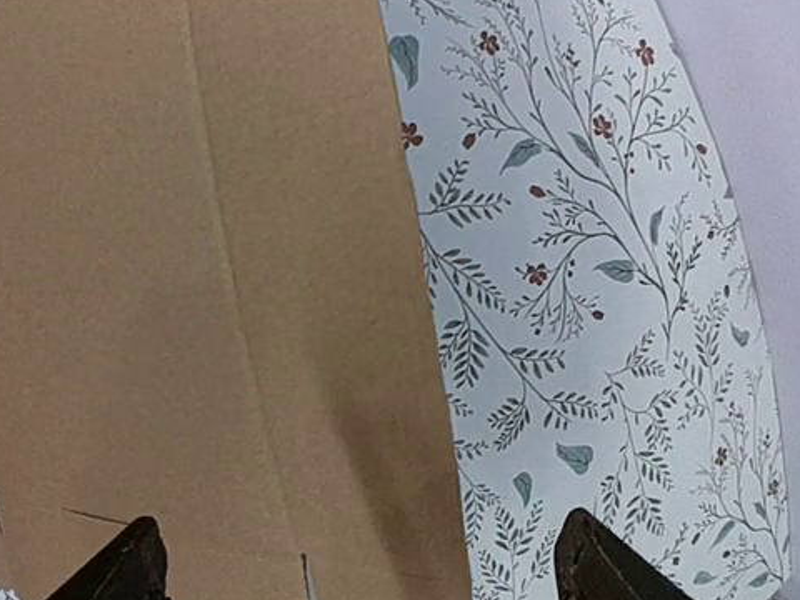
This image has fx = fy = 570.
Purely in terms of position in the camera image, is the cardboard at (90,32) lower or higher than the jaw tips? Higher
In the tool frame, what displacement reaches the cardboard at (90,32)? Left by 91 millimeters; up by 85 millimeters; forward by 124 millimeters
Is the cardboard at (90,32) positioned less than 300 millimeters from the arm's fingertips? Yes
